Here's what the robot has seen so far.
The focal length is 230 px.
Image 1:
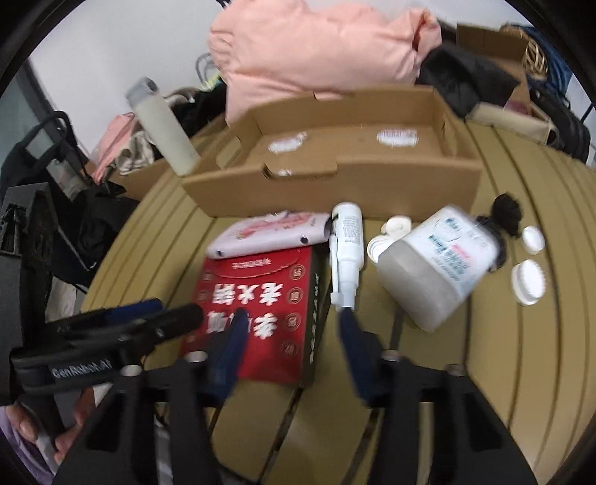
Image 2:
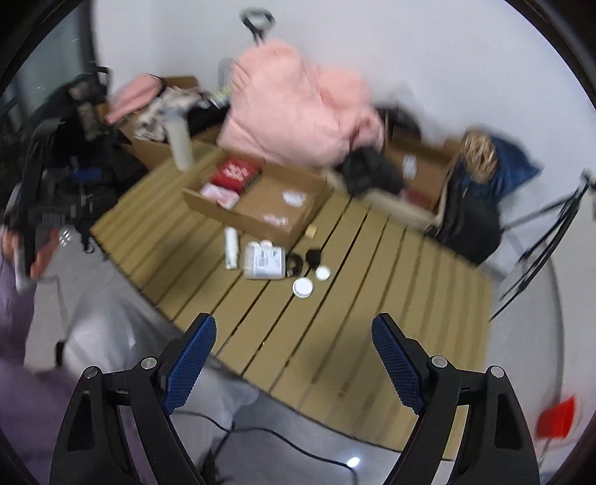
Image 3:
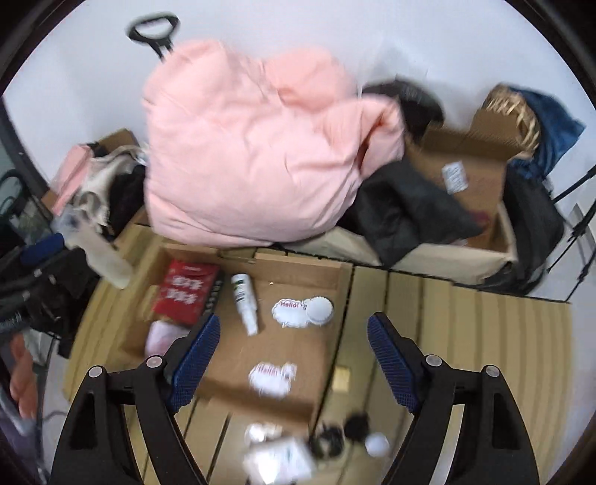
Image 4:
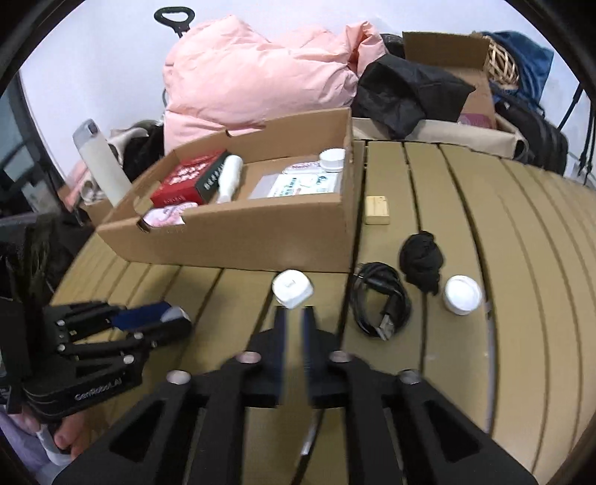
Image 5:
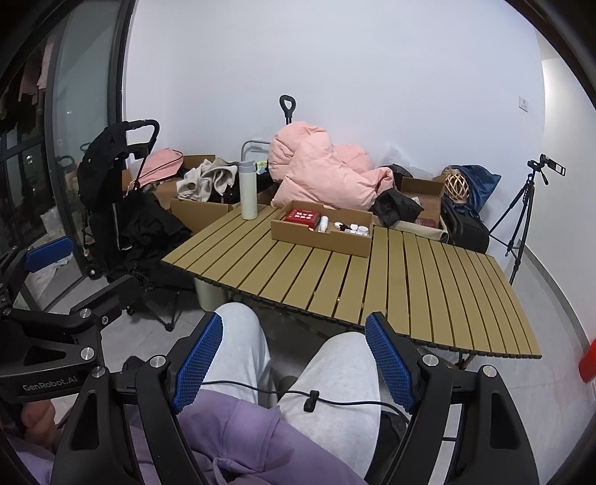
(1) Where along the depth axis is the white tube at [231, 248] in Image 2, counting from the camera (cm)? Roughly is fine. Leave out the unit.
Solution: 48
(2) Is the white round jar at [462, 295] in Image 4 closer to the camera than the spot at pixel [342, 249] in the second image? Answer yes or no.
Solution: Yes.
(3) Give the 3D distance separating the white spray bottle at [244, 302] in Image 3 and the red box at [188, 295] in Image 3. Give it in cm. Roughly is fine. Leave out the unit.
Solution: 9
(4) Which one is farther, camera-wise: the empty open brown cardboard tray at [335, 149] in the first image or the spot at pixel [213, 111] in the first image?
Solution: spot at pixel [213, 111] in the first image
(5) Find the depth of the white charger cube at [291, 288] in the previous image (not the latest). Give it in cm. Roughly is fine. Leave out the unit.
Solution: 17
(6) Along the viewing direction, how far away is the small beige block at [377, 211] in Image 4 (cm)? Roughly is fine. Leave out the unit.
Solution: 20
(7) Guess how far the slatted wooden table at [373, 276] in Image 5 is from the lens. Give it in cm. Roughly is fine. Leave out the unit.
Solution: 59
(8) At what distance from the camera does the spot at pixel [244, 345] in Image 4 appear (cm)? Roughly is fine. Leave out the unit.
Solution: 15
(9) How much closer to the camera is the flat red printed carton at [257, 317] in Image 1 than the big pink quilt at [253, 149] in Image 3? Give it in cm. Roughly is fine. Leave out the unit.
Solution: 13
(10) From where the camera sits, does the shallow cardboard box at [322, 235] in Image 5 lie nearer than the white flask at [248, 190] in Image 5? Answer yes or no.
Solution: Yes.
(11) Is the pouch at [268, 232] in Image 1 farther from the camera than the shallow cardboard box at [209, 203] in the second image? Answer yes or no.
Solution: No.
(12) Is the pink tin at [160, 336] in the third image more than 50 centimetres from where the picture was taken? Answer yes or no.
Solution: No.
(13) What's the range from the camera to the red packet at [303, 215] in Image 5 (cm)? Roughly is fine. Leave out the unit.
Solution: 82
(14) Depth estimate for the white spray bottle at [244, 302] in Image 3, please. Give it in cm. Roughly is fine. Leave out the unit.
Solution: 34
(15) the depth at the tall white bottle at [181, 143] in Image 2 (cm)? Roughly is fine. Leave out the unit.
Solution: 58
